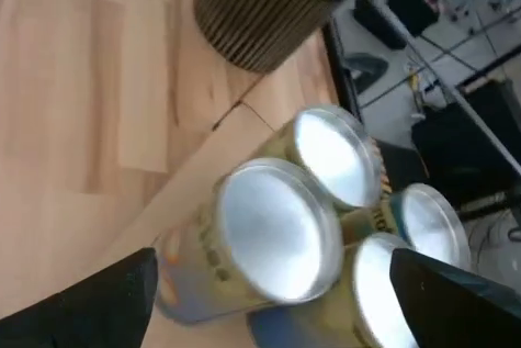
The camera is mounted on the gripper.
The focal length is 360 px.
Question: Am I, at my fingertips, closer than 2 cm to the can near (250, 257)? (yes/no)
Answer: No.

